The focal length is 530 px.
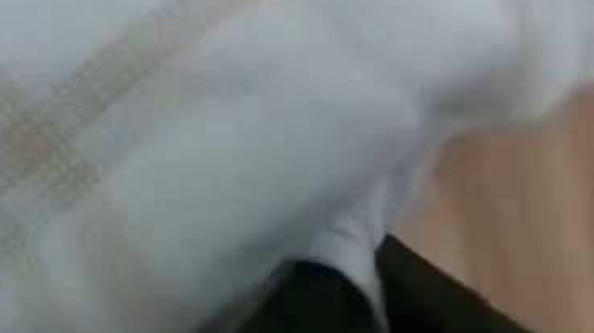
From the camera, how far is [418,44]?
0.329 feet

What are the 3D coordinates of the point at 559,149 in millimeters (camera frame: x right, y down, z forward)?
(56, -4, 110)

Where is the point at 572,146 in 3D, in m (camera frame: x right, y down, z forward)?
(0.060, -0.004, 0.111)

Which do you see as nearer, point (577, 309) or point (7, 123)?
point (7, 123)

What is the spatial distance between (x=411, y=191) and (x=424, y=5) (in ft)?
0.120

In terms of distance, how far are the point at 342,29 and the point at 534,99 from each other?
4.5 cm

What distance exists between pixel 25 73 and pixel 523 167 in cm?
9.9

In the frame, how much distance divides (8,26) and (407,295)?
0.268ft

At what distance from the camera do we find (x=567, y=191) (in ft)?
0.372

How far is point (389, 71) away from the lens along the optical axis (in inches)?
3.93

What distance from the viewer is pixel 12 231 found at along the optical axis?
9.7 centimetres

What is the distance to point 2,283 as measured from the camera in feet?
0.318

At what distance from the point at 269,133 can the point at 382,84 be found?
0.024 metres

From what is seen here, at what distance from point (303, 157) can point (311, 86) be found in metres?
0.013

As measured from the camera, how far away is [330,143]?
0.099 metres

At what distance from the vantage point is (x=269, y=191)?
0.099 metres

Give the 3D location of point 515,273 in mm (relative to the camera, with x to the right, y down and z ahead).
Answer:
(49, 24, 115)

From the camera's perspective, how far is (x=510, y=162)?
0.108m

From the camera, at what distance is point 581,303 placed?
0.400 ft
